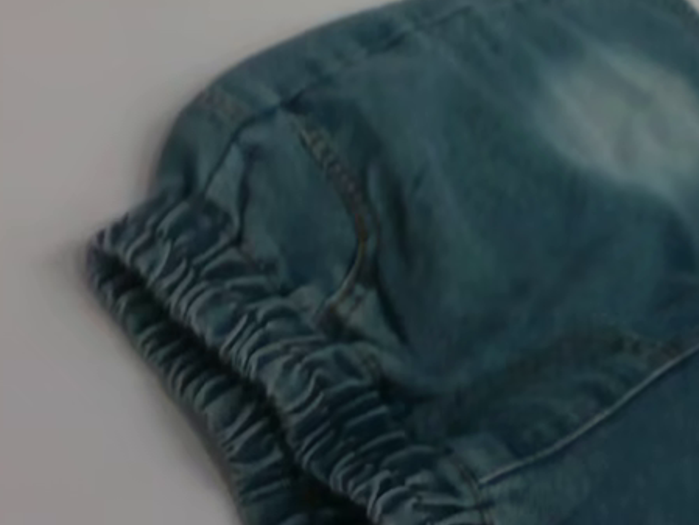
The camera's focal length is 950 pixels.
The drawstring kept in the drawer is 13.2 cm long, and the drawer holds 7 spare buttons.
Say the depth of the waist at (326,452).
approximately 29 centimeters
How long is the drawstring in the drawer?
The drawstring in the drawer is 13.2 cm long.
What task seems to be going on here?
Possibly handling or folding clothing
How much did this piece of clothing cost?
I can't tell its price from the photo.
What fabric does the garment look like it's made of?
Denim
